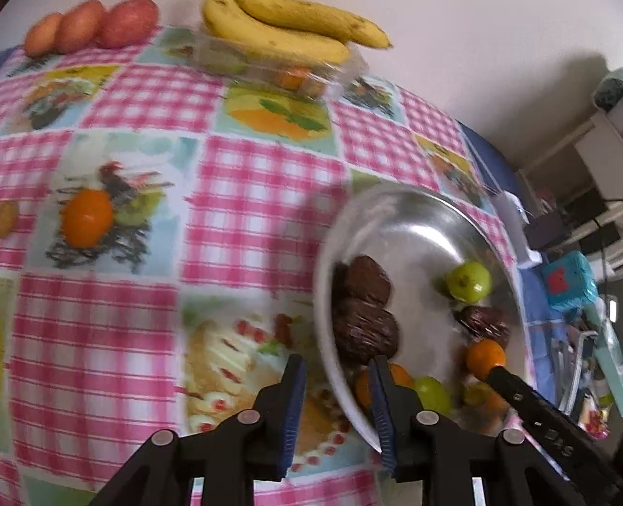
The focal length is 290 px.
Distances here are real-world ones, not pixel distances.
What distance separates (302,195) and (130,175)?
0.133 m

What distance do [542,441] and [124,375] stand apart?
0.238 meters

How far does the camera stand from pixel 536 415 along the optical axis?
10.8 cm

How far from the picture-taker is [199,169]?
19.8cm

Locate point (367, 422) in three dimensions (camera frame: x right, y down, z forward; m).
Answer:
(0.030, 0.092, 0.137)

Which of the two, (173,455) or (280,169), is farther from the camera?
(280,169)

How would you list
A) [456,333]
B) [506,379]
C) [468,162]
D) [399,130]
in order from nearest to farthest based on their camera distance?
[506,379], [456,333], [399,130], [468,162]

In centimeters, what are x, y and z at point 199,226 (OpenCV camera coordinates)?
(-7.5, -1.9, 18.3)

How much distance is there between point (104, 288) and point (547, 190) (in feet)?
2.516

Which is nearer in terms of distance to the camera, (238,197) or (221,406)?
(221,406)

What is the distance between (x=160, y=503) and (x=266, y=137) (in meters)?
0.247

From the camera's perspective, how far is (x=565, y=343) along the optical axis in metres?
0.322

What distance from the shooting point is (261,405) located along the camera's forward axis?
0.078 metres

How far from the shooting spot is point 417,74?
1.279 feet

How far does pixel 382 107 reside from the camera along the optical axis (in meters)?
0.355

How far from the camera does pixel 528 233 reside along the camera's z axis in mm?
322

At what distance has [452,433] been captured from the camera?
0.185 feet

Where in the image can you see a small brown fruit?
[4,219]
